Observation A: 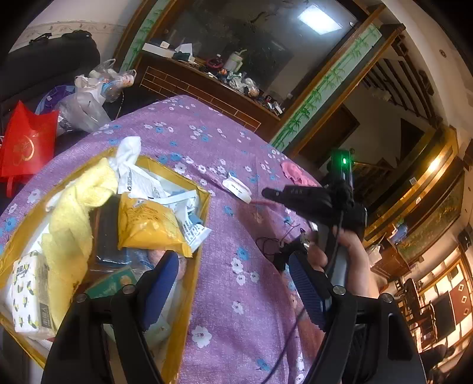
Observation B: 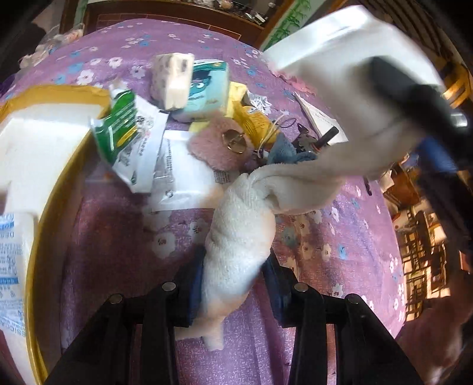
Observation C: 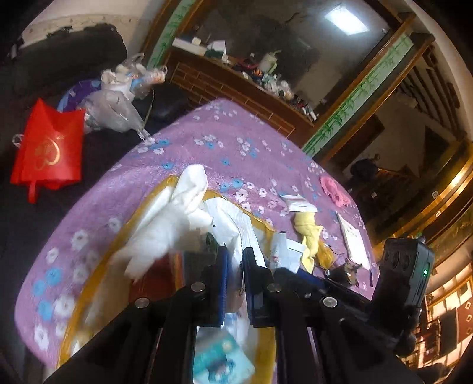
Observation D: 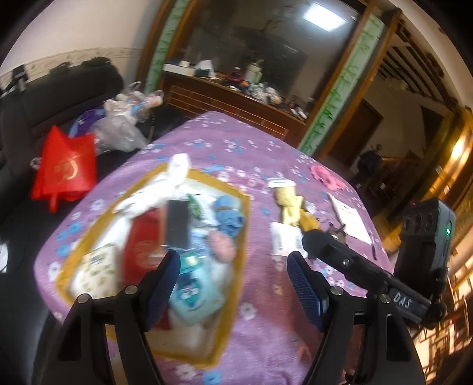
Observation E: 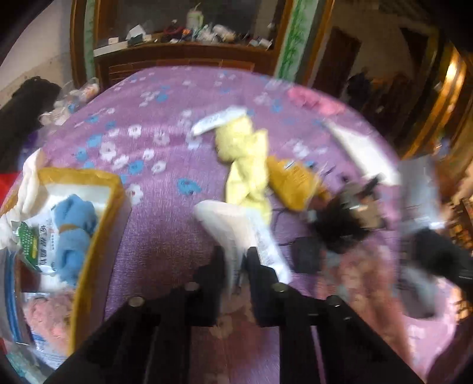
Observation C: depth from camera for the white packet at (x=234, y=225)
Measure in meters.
Roughly 0.169 m.

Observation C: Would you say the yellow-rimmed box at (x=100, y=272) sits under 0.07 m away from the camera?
No.

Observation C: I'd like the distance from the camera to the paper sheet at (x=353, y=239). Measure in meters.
Roughly 0.546 m.

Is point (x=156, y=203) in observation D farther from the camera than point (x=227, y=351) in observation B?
Yes.

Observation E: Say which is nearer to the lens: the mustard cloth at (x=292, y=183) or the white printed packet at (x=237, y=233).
The white printed packet.

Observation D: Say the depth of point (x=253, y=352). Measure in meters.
Roughly 0.174 m.

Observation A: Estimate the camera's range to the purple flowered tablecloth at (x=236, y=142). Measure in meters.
Roughly 0.617 m.

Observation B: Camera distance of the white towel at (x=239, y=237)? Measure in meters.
Roughly 0.099 m.

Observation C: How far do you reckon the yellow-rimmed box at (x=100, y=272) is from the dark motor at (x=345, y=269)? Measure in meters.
Roughly 0.418 m.

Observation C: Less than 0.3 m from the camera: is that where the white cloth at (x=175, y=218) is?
Yes.

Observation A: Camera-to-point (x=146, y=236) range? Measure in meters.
Roughly 0.144 m.

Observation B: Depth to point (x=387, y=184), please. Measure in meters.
Roughly 1.778 m.

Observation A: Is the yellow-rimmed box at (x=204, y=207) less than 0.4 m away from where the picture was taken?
Yes.

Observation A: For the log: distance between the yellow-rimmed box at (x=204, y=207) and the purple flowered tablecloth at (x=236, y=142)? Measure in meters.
Roughly 0.417 m.

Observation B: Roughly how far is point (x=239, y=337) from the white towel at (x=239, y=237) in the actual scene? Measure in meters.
Roughly 0.081 m.

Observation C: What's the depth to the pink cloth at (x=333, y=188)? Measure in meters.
Roughly 0.671 m.

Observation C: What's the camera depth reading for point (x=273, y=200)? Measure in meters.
Roughly 0.364 m.

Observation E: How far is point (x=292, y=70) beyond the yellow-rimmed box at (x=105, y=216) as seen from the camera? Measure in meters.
Roughly 0.913 m.

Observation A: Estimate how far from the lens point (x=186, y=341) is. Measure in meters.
Roughly 0.153 m.

